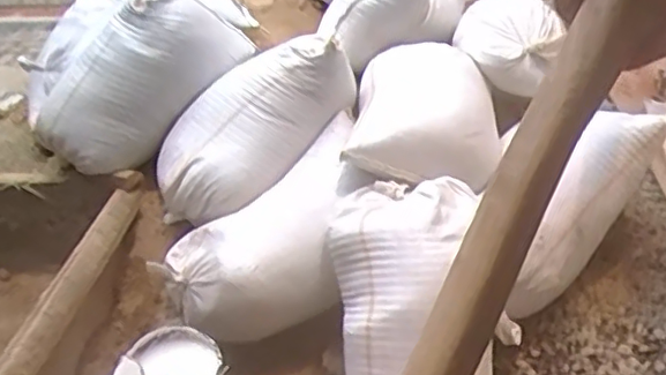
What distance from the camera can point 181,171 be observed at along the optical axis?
1462 millimetres

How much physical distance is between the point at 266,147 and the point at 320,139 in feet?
0.401

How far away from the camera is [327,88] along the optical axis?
1.502 m

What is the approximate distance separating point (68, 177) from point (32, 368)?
23.28 inches

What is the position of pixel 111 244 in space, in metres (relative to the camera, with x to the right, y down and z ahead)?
(-0.465, 0.119, 1.455)

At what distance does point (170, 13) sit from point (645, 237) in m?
1.171

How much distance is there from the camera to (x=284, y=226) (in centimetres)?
139.6

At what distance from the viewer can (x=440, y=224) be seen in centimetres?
122.6

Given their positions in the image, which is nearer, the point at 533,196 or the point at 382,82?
the point at 533,196

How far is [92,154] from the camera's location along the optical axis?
144.7cm

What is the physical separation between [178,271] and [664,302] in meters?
1.030

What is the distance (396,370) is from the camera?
1167 mm

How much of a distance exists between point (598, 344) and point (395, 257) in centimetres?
55.4

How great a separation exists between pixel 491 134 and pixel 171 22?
72.4 centimetres

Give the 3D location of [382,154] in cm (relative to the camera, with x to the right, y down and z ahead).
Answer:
(9.8, -6.6, 138.2)

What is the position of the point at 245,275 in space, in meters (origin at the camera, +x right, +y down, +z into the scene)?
(-0.169, 0.169, 1.341)

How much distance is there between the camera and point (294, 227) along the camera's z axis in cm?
138.8

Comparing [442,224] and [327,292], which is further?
[327,292]

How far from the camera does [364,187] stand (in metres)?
1.409

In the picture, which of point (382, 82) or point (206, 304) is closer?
point (206, 304)

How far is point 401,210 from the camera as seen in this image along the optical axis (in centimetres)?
129.9

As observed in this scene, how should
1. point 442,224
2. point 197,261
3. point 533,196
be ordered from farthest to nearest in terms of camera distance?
point 197,261, point 442,224, point 533,196

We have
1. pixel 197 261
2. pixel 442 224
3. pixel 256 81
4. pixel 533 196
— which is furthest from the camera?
pixel 256 81
